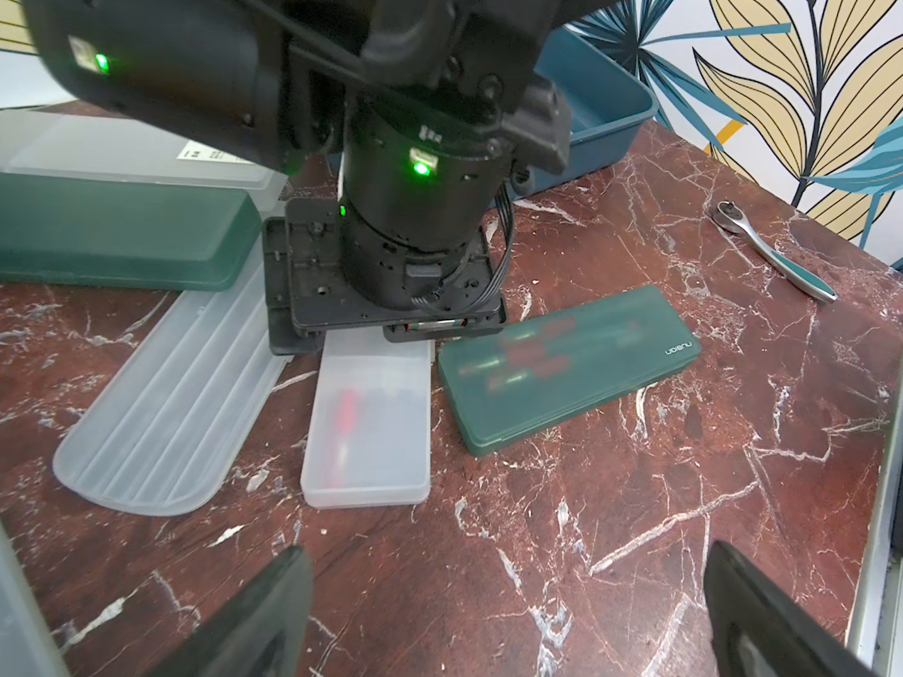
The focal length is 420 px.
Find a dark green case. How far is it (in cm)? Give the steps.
Position in the image: (564, 362)
Opposite edges: (550, 314), (589, 410)
Size in pixels = √((589 - 550)² + (410 - 314)²) = 104 px
Physical size ≈ 7.2 cm
Depth = focal length · physical size / size in pixels = 420 · 7.2 / 104 = 29.1 cm
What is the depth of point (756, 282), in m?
0.439
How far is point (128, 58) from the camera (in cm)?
10.8
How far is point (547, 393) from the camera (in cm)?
28.7
